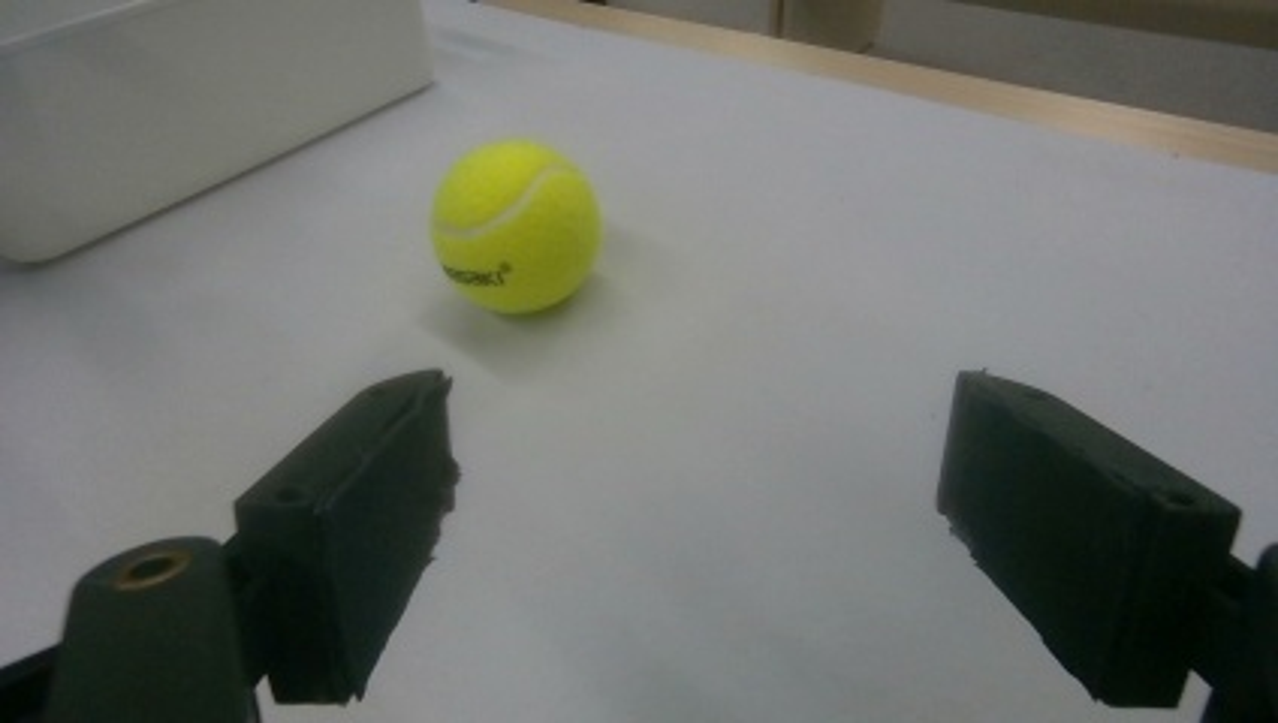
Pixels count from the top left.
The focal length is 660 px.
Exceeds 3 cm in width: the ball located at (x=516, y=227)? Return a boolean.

True

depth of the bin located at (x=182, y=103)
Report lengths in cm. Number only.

33.7

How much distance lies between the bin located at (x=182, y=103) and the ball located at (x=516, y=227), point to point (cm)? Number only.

23.8

